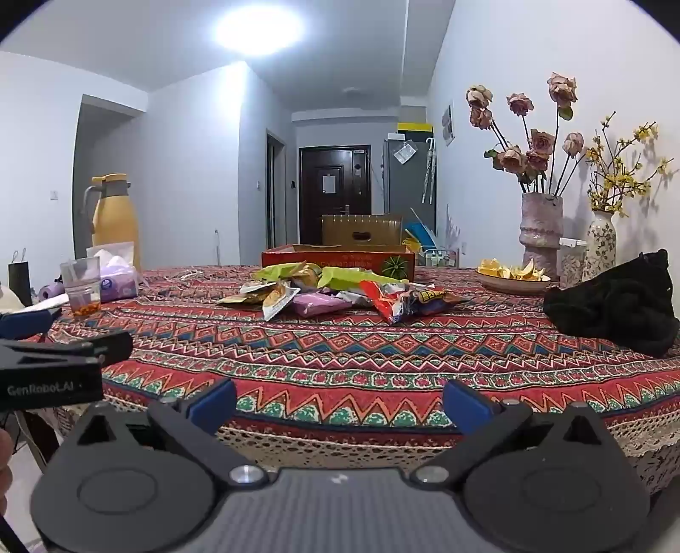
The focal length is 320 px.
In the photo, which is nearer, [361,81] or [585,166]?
[585,166]

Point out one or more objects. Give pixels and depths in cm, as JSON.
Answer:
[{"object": "snack packets", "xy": [344, 295], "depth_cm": 47.2}]

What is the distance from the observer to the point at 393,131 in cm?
441.7

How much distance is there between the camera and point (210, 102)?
103.09 inches

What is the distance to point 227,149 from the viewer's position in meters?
2.747

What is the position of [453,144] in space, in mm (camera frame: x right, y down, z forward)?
(871, -1271, 2130)

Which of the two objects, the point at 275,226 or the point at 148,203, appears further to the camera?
the point at 275,226

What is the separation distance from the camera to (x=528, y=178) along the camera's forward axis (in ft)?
2.184

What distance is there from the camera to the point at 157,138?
2.769 metres

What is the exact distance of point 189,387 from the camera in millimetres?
239

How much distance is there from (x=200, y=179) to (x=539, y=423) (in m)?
3.446

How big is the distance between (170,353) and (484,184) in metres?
1.734

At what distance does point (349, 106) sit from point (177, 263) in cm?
337.3

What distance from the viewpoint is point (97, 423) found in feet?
0.212

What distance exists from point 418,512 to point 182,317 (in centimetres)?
47.4

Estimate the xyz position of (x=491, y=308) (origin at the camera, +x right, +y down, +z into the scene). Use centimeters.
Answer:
(24.5, 0.2, 47.7)

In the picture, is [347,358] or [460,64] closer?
[347,358]

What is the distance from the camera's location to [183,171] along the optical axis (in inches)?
111.90
